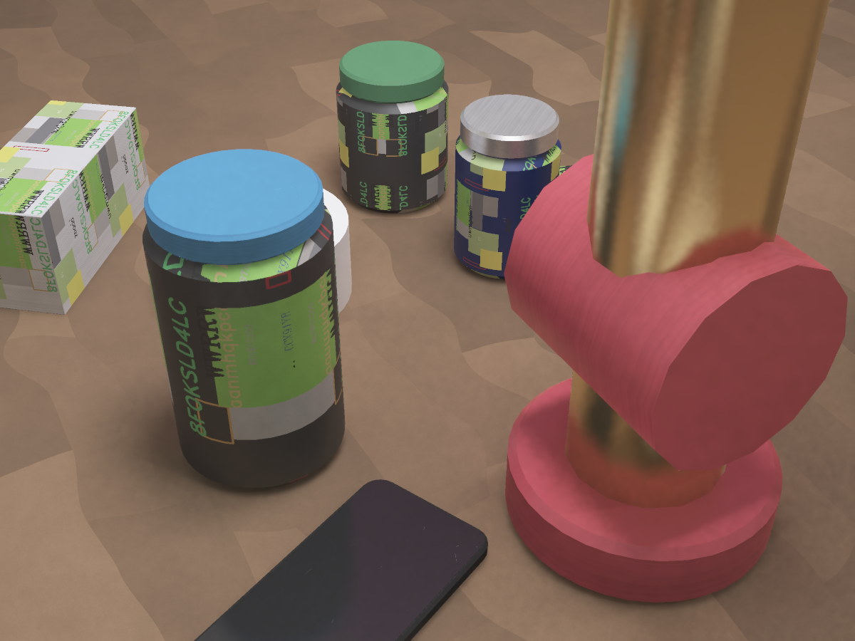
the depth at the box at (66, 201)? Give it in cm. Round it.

64

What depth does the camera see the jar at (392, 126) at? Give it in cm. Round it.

70

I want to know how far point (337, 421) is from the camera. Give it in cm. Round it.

55

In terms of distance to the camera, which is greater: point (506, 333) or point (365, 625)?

point (506, 333)

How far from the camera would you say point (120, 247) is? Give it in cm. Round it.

72

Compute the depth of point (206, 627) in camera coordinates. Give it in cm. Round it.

48

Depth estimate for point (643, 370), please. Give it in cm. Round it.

41

